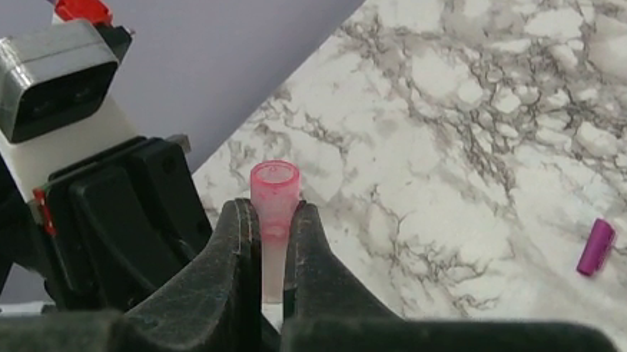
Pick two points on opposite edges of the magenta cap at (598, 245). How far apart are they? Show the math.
Real size: about 4.0 cm
Opposite edges: (586, 276), (607, 224)
Size in pixels = sqrt((607 - 586)^2 + (276 - 224)^2) = 56 px
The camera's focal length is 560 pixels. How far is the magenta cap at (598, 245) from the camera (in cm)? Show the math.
Depth = focal length * real size / size in pixels = 560 * 4.0 / 56 = 40.0 cm
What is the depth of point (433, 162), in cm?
53.3
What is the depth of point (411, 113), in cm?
58.4
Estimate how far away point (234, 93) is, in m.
0.775
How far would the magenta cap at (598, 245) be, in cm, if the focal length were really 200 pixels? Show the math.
Depth = focal length * real size / size in pixels = 200 * 4.0 / 56 = 14.3 cm
